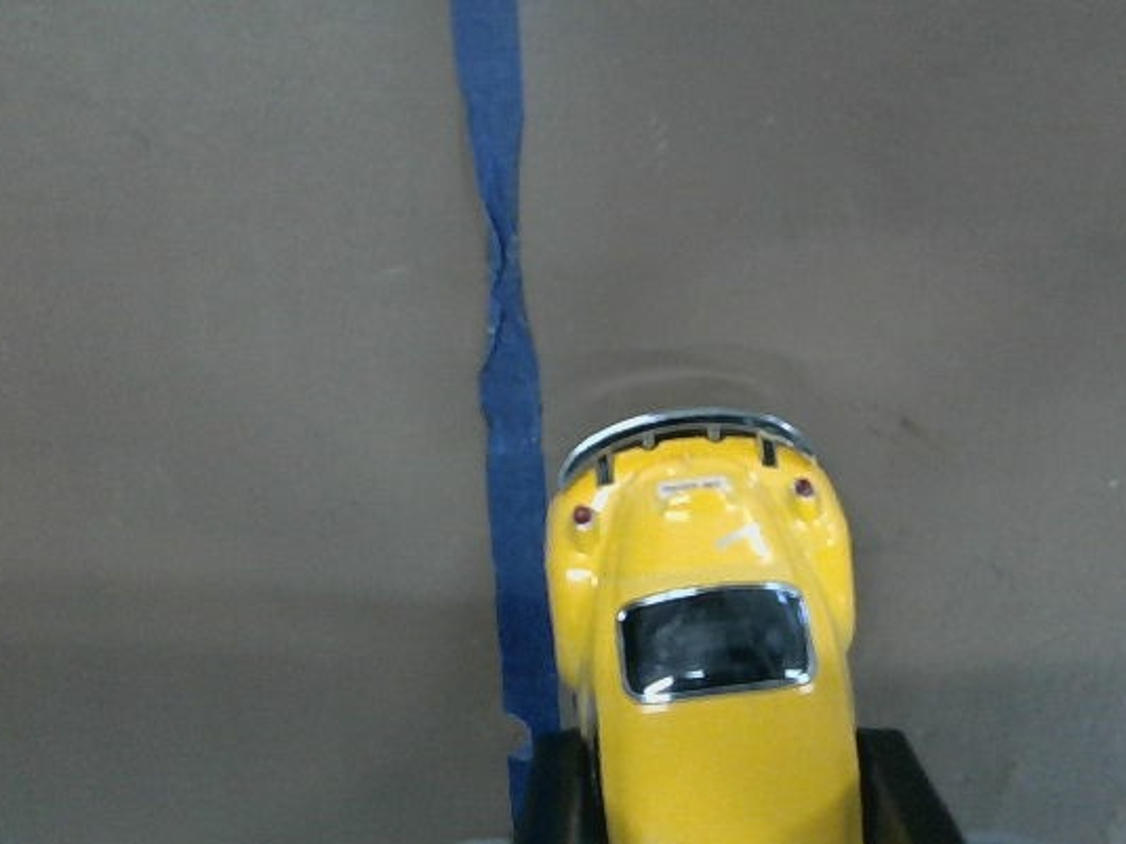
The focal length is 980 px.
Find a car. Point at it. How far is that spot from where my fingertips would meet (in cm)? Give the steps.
Where the fingertips would meet: at (718, 790), depth ≈ 16.0 cm
Car: at (699, 548), depth ≈ 13.5 cm
Forward = object depth − fingertip depth = 13.5 − 16.0 = -2.5 cm
Right of the fingertips ≈ -0.4 cm
Down from the fingertips ≈ -4.2 cm
Straight-line distance = √(forward² + right² + down²) = √((-2.5)² + (-0.4)² + (-4.2)²) = 4.9 cm
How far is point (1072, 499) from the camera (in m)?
0.168
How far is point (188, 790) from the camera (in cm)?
17.5
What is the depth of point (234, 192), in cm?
15.1
